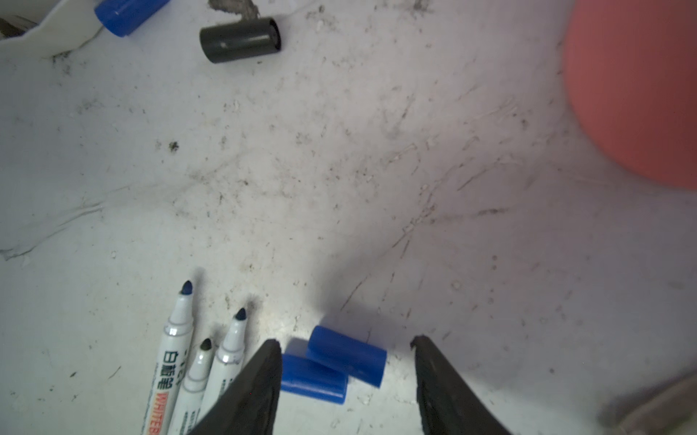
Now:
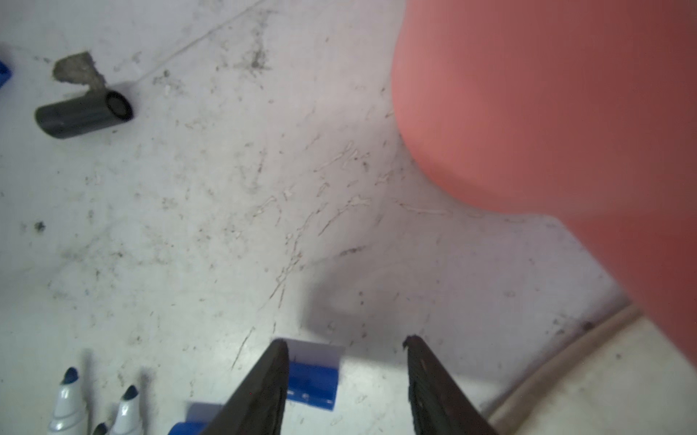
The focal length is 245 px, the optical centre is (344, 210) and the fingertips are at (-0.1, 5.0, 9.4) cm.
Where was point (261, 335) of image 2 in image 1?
[377, 282]
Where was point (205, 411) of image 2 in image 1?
[304, 347]
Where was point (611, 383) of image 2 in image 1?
out of view
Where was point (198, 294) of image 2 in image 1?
[317, 232]
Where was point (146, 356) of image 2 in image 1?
[256, 284]
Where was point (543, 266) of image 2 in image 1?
out of view
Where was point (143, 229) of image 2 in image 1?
[273, 161]
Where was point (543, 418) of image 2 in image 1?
out of view
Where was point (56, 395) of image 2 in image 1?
[173, 303]
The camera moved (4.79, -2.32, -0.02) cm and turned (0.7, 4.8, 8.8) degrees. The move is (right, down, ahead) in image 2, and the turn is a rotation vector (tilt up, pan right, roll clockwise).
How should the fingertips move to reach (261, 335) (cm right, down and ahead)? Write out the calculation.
Same point in image 1: (377, 282)
Lens distortion: small
Without the rotation = (377, 282) rotated by (-0.7, -4.8, -8.8) degrees = (367, 280)
Parallax in x = 367 - 261 = 106 px
Pixels from centre = 367 - 344 = 23 px
Depth = (focal length * move right - pixels from centre * move ahead) / parallax = (245 * 4.79 - 23 * (-0.02)) / 106 = (1173.55 - (-0.46)) / 106 = 1174.01 / 106 = 11.1 cm
Right of the camera ≈ -3.7 cm
Down from the camera ≈ 5.3 cm
From the fingertips = (right, down, depth) - fingertips = (-3.7, 5.3, 11.1) - (-0.1, 5.0, 9.4) = (-3.6, 0.3, 1.7) cm
Between the fingers? maybe
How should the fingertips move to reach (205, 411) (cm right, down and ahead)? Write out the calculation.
Same point in image 1: (304, 347)
Lens distortion: small
Without the rotation = (304, 347) rotated by (-0.7, -4.8, -8.8) degrees = (305, 359)
Parallax in x = 305 - 205 = 100 px
Pixels from centre = 305 - 344 = -39 px
Depth = (focal length * move right - pixels from centre * move ahead) / parallax = (245 * 4.79 - (-39) * (-0.02)) / 100 = (1173.55 - 0.78) / 100 = 1172.77 / 100 = 11.7 cm
Right of the camera ≈ -6.7 cm
Down from the camera ≈ 9.0 cm
From the fingertips = (right, down, depth) - fingertips = (-6.7, 9.0, 11.7) - (-0.1, 5.0, 9.4) = (-6.6, 4.0, 2.3) cm
Between the fingers? no
